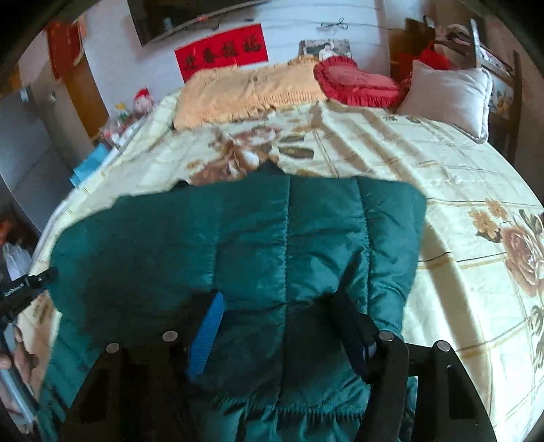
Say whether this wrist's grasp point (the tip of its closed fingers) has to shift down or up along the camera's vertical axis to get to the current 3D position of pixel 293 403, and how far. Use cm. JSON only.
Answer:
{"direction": "down", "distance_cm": 5.2}

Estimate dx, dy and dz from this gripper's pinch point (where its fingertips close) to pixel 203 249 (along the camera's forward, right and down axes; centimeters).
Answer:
(0.1, -4.7, -3.1)

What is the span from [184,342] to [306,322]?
0.218 feet

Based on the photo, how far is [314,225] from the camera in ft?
0.42

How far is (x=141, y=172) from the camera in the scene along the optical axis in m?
0.46

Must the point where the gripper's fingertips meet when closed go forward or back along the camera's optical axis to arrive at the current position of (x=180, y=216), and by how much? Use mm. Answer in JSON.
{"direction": "forward", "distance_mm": 21}

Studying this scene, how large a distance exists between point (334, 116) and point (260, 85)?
17.80 inches

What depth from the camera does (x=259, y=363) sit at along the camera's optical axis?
97 millimetres

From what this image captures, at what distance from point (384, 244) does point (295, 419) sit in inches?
4.89

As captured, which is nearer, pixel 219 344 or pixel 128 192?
pixel 219 344

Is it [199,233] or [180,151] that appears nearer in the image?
[199,233]

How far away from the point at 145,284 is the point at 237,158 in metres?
0.29

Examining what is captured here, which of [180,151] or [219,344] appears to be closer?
[219,344]

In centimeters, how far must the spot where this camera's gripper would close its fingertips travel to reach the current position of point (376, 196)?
10.1

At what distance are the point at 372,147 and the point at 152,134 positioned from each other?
0.88 metres

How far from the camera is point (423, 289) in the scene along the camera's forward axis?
0.16 m

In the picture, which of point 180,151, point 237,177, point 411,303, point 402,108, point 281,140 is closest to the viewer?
point 411,303

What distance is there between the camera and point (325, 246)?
0.12 meters

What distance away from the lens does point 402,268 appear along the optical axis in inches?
4.51

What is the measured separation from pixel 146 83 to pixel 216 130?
37.02 inches

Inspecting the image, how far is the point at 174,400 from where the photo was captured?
0.04m

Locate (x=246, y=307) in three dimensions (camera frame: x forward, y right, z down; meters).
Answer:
(0.114, -0.016, 0.038)

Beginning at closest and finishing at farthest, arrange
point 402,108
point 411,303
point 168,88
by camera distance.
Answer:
point 411,303
point 402,108
point 168,88

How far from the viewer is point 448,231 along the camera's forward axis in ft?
0.60

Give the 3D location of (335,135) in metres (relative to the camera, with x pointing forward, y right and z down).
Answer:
(0.348, 0.115, -0.199)

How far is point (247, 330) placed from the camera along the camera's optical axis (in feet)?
0.35

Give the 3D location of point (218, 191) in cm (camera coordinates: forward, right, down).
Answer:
(16.2, -4.5, -4.0)
